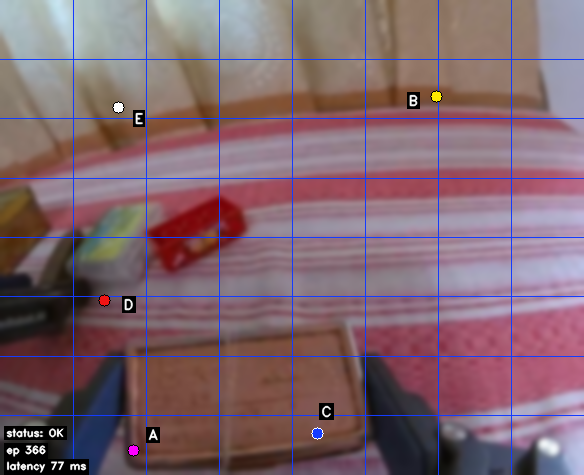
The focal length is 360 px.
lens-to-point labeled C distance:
3 inches
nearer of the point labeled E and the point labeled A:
The point labeled A
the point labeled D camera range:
8 inches
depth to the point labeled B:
18 inches
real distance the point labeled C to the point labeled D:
7 inches
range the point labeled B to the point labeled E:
18 inches
